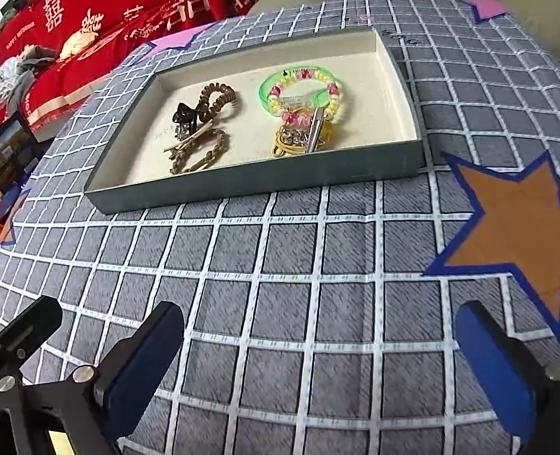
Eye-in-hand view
- How far does the camera sit from the orange star seen at (521, 230)?
[A] 17 cm
[B] 8 cm
- A
- In this image, is the spot at pixel (413, 22) over 70 cm away from the camera?
[A] No
[B] Yes
- A
- What's the range from the camera to the spot at pixel (276, 409)?
[A] 27 cm
[B] 9 cm
[C] 5 cm
[D] 16 cm
- D
